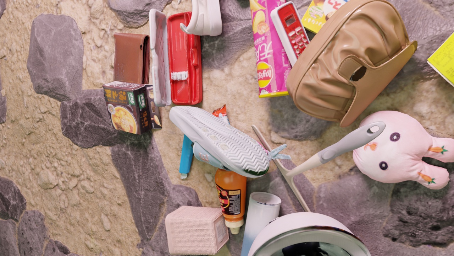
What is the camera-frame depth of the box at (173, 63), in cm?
69.5
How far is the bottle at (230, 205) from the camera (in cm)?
69.0
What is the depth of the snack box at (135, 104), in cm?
77.7
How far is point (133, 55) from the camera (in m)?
0.776
